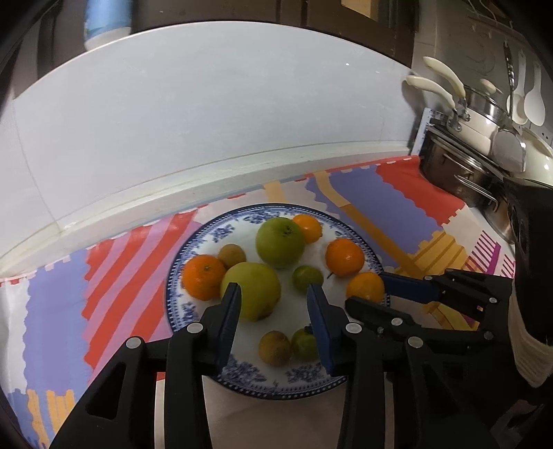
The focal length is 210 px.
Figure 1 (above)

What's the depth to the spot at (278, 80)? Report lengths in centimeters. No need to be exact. 22 centimeters
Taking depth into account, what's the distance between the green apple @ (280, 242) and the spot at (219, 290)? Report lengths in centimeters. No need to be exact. 7 centimeters
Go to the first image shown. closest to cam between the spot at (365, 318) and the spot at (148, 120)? the spot at (365, 318)
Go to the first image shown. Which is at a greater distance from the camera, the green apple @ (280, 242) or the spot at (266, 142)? the spot at (266, 142)
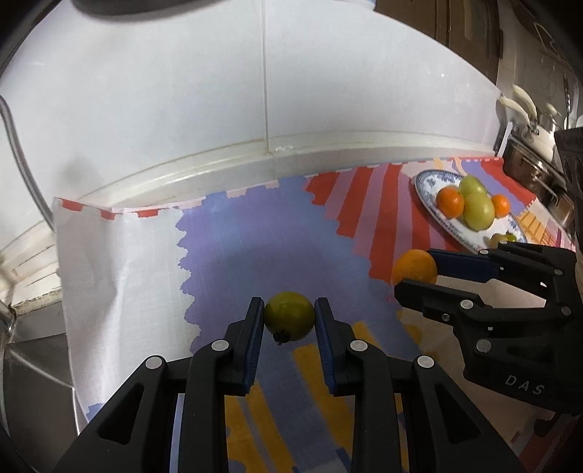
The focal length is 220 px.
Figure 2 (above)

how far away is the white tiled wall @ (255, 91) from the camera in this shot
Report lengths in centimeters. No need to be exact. 19 centimeters
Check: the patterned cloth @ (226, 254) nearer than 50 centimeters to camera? yep
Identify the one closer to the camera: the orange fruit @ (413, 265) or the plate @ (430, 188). the orange fruit
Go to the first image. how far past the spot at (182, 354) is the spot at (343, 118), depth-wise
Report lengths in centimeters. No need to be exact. 24 centimeters
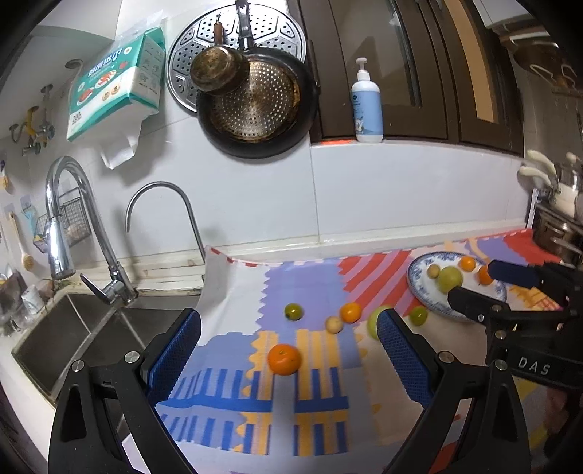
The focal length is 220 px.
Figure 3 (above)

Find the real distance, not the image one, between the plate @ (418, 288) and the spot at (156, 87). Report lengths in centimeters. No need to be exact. 63 centimeters
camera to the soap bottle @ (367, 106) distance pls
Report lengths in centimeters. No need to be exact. 35 centimeters
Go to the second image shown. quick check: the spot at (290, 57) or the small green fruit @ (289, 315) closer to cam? the small green fruit @ (289, 315)
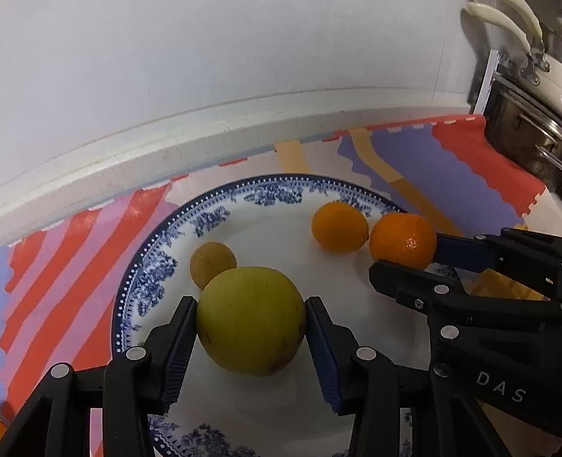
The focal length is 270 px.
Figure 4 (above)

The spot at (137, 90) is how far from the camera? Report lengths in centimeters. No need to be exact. 16 centimeters
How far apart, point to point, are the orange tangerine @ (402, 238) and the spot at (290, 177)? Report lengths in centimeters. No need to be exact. 11 centimeters
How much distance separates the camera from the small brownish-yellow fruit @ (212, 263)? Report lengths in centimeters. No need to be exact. 14 centimeters
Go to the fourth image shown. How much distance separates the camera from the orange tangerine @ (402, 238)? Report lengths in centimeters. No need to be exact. 13 centimeters
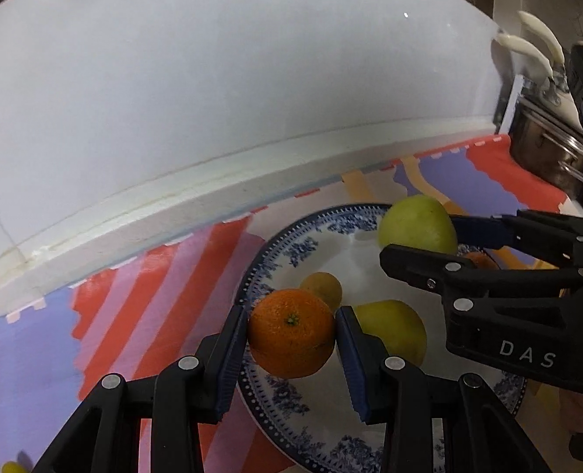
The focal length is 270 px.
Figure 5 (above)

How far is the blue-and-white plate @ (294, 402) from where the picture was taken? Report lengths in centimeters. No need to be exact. 12 centimeters
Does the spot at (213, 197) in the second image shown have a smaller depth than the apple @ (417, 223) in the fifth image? nope
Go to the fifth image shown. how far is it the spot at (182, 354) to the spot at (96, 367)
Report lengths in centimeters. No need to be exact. 7 centimeters
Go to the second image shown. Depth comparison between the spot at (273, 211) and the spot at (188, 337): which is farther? the spot at (273, 211)
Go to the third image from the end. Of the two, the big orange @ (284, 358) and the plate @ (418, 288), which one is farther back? the plate
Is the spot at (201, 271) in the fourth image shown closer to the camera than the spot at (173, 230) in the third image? yep
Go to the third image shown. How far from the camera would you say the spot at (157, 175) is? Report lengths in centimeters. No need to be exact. 42 centimeters
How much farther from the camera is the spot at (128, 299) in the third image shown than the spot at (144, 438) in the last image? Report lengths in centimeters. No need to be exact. 35 centimeters
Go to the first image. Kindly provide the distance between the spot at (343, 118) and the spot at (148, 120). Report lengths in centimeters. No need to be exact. 29 centimeters
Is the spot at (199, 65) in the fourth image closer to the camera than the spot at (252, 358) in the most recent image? nope
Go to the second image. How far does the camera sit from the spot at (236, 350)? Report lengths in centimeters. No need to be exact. 8 centimeters
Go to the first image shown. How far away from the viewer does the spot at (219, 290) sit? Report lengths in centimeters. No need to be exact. 17 centimeters
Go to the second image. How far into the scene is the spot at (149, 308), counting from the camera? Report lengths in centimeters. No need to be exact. 16 centimeters
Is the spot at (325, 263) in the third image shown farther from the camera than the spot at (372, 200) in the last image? yep
